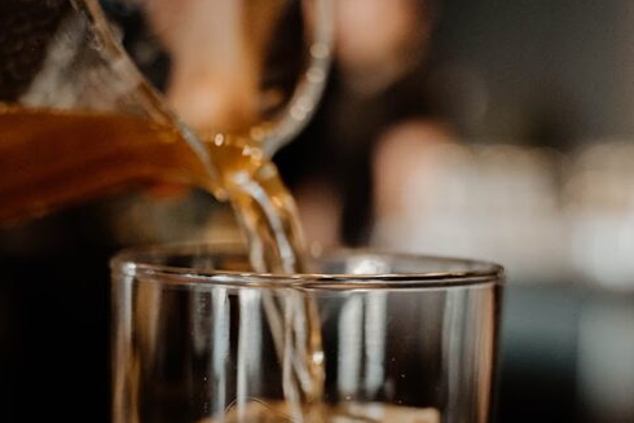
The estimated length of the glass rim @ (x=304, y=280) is 8.2 centimeters.
